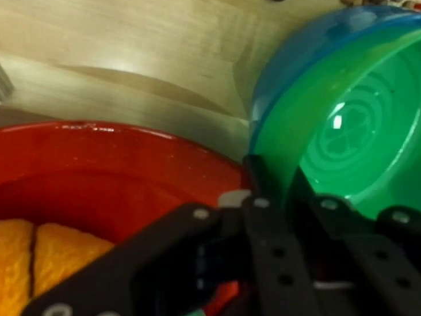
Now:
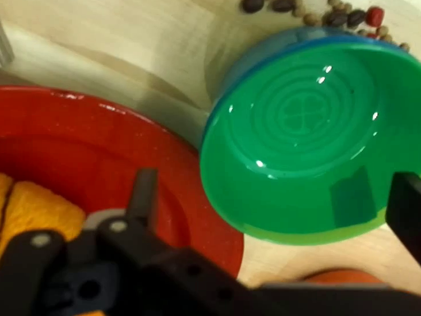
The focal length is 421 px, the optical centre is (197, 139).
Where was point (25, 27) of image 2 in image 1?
[22, 55]
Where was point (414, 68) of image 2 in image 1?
out of view
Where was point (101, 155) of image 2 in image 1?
[126, 182]
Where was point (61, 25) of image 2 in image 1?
[62, 46]
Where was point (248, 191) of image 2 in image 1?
hidden
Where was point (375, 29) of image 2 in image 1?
out of view
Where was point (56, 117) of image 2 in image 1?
[72, 151]
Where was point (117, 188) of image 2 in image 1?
[146, 213]
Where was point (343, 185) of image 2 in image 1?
[401, 177]
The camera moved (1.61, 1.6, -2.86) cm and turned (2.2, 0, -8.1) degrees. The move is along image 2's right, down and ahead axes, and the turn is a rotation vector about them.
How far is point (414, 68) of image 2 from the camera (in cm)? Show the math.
Match in image 1: out of view, so can't triangulate
Depth by eye ≈ 17.7 cm
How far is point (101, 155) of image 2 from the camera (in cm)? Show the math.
Match in image 1: (126, 182)
Lens distortion: small
With the camera's turn undone = (126, 182) rotated by (-2.2, 0, 8.1) degrees = (119, 188)
Disparity in y = 188 − 155 = 33 px
Pixels from centre = 188 − 139 = 49 px
Depth = (focal length × move down − pixels from centre × move ahead) ÷ disparity = (421 × 1.6 − 49 × (-2.86)) ÷ 33 = (673.6 − (-140.14)) ÷ 33 = 813.74 ÷ 33 = 24.7 cm
